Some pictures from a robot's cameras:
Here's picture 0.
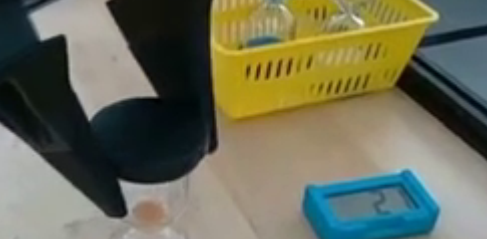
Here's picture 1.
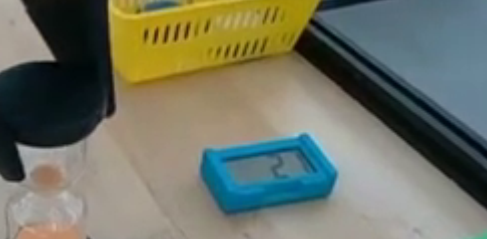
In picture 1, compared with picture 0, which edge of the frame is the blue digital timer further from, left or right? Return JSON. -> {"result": "right"}
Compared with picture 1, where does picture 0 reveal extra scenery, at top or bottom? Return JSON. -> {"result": "top"}
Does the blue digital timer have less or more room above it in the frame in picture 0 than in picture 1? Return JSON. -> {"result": "more"}
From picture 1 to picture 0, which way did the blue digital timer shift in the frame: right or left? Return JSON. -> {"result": "right"}
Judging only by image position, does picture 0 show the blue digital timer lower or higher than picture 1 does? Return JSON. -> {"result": "lower"}
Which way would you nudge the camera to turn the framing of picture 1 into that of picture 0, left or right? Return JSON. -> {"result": "left"}
